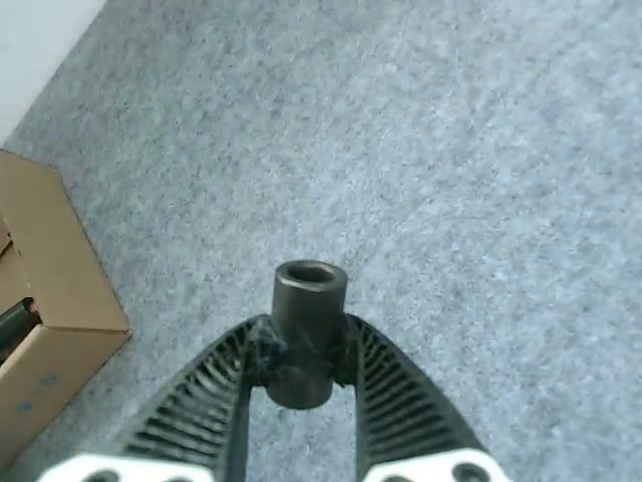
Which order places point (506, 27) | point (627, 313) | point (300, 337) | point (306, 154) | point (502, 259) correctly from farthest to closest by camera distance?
point (306, 154)
point (506, 27)
point (502, 259)
point (627, 313)
point (300, 337)

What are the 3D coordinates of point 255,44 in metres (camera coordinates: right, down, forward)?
(-0.046, -0.115, 0.267)

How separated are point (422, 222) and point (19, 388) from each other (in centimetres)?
21.8

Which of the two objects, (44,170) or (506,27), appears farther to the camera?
(44,170)

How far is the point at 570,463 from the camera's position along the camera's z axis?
0.505 ft

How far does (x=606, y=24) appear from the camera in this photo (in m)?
0.182

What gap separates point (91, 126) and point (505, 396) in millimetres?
310

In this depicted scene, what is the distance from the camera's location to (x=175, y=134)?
279 mm

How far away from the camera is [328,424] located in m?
0.194

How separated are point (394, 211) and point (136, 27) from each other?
0.812 feet

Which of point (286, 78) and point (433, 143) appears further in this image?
point (286, 78)

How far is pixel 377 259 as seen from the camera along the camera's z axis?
0.663 ft

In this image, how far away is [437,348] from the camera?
18.2cm

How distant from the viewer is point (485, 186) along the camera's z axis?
0.619 feet

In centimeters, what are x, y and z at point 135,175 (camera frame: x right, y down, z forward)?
(-12.4, -4.2, 28.6)

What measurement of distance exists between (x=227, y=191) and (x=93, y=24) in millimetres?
213

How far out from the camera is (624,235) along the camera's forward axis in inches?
6.40
